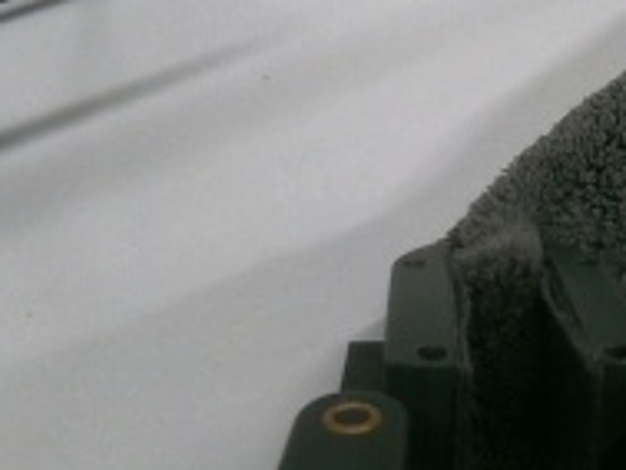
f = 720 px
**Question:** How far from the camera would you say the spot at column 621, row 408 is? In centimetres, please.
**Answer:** roughly 7cm

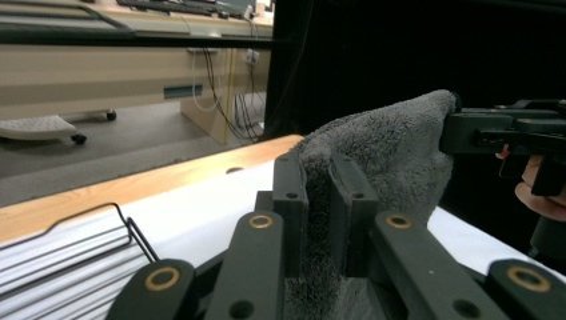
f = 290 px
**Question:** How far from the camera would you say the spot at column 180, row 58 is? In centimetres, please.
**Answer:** roughly 145cm

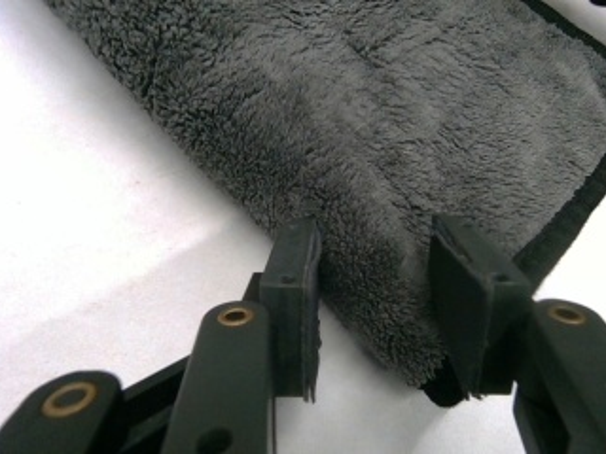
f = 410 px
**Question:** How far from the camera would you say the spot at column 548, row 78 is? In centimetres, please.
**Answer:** roughly 17cm

